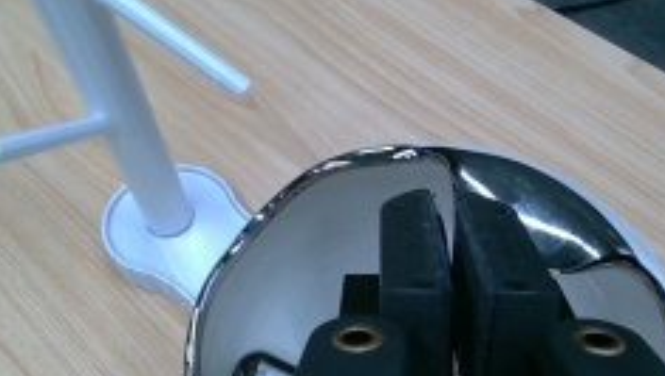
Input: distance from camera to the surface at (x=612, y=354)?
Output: Maybe 2.6 in.
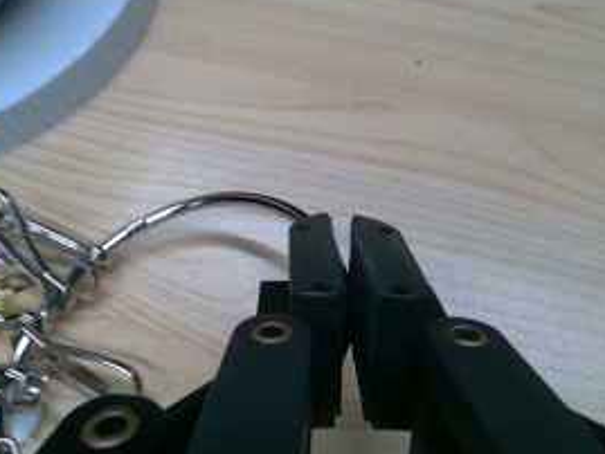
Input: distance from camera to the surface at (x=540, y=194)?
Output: Maybe 5.7 in.
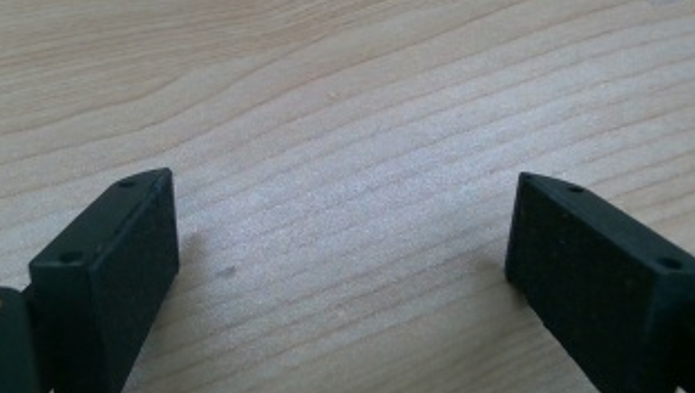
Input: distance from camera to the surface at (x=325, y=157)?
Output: Maybe 4.7 in.
